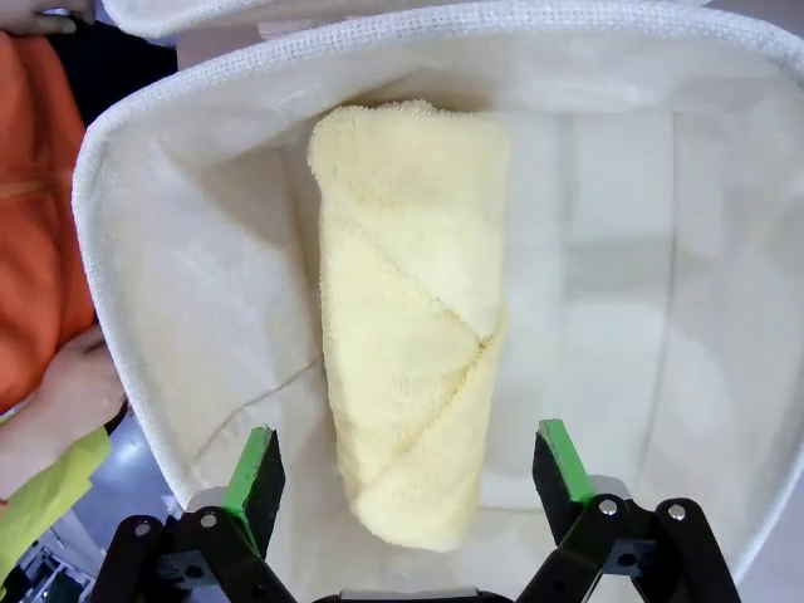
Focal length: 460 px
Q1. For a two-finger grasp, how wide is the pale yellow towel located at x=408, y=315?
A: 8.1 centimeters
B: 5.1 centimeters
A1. A

